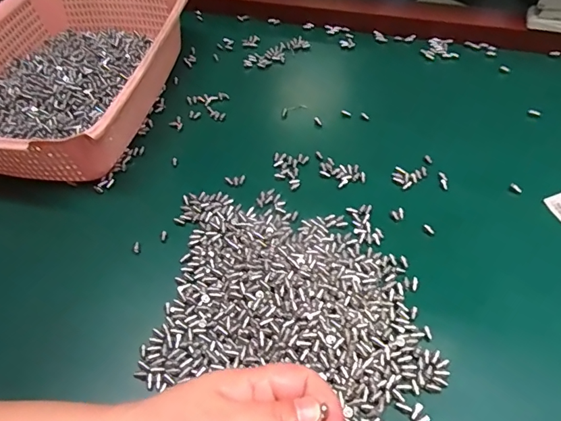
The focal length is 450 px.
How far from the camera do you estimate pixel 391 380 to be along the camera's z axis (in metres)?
0.298

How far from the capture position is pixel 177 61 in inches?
20.85

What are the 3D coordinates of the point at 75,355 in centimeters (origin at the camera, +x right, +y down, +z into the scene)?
(-32.2, 22.7, 68.2)

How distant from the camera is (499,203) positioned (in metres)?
0.398

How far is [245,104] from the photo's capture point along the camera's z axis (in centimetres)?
49.1

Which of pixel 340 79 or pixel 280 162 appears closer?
pixel 280 162

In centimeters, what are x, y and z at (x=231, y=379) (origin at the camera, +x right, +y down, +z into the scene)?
(-2.6, 9.0, 23.8)

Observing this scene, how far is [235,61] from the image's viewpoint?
0.543m

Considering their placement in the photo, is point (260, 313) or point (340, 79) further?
point (340, 79)

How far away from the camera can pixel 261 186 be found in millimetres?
411

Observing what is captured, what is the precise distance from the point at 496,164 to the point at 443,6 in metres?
0.299

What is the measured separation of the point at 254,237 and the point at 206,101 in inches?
7.81

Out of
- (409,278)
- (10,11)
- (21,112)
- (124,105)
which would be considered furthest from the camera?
(10,11)

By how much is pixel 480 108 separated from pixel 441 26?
0.450 ft

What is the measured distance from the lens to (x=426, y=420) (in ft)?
0.932

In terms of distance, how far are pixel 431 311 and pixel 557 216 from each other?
0.146m

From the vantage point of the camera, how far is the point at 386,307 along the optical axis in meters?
0.329

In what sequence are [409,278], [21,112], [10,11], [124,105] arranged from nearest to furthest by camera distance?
[409,278] < [124,105] < [21,112] < [10,11]

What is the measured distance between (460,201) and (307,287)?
166mm

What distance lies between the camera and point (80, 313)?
650 mm

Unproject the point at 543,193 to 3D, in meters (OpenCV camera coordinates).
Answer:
(0.223, -0.014, 0.400)

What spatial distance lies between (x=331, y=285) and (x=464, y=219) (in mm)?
139

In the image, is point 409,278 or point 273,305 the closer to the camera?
point 273,305
